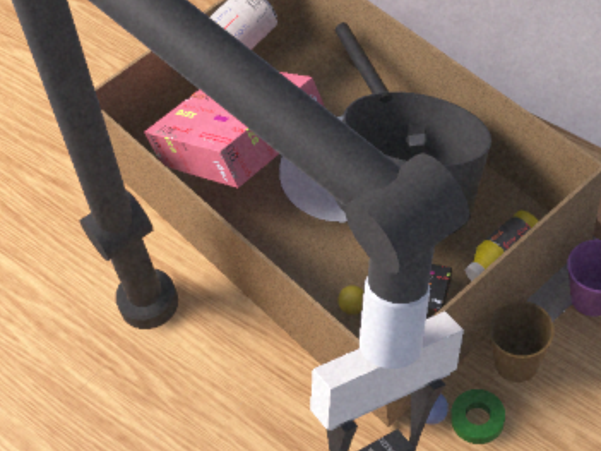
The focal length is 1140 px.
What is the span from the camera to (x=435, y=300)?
4.985ft

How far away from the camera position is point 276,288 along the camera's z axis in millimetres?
1456

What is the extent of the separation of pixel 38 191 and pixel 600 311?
0.84m

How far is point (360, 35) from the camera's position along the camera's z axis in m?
1.73

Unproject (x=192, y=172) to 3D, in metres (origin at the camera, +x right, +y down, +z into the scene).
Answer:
(-0.149, -0.073, 1.582)

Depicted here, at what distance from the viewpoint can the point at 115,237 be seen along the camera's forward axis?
1.41 meters

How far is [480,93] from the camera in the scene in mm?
1563

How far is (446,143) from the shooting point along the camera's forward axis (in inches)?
63.76

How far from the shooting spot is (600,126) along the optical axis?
8.493 feet

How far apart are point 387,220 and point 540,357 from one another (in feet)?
2.17

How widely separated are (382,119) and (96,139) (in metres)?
0.51

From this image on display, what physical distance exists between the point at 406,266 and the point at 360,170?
81 millimetres

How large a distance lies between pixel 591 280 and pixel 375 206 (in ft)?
2.63

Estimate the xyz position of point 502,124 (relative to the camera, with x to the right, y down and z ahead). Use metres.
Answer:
(0.279, -0.139, 1.569)

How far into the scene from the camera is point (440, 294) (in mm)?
1524

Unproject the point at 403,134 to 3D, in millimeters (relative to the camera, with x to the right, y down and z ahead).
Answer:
(148, -130, 1635)

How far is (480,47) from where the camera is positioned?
276.0cm
